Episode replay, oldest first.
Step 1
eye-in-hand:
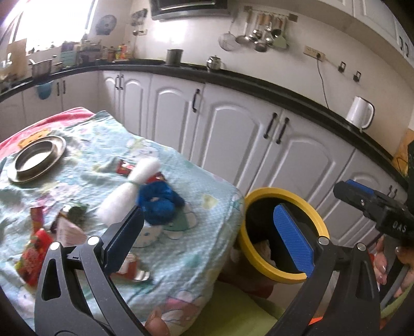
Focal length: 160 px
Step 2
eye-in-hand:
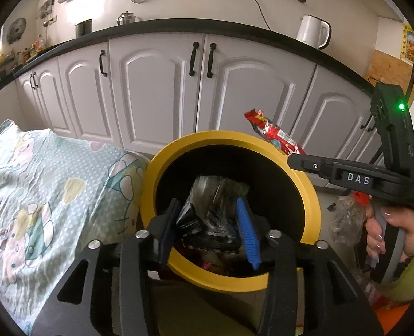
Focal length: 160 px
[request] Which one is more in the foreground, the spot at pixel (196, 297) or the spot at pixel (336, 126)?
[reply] Should be the spot at pixel (196, 297).
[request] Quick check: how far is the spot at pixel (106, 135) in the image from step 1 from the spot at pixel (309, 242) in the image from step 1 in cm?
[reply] Estimated: 47.4 cm.
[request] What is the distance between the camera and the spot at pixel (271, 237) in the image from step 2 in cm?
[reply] Depth: 7.2 cm.
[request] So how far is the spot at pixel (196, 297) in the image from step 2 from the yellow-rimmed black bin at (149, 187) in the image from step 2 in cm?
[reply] My estimate is 18.8 cm.
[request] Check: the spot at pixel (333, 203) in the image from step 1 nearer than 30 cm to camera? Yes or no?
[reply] no
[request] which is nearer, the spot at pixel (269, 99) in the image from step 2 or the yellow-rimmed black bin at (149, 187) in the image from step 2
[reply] It's the yellow-rimmed black bin at (149, 187) in the image from step 2.
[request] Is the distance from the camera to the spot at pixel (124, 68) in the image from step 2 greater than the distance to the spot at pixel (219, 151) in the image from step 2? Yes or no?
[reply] yes
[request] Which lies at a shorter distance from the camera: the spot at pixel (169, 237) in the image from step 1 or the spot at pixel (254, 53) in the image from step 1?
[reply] The closer one is the spot at pixel (169, 237) in the image from step 1.
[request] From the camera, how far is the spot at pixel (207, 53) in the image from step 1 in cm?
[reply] I'd say 114.4 cm.
